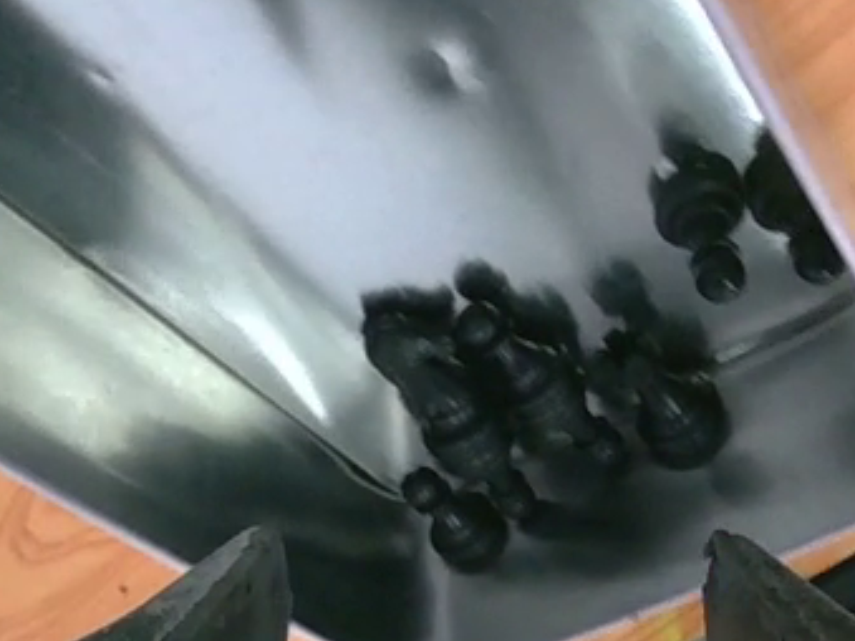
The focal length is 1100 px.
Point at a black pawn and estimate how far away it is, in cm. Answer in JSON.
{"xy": [467, 531], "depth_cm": 22.3}
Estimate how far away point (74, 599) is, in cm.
27.3
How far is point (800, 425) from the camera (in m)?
0.202
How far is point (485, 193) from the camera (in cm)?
18.3
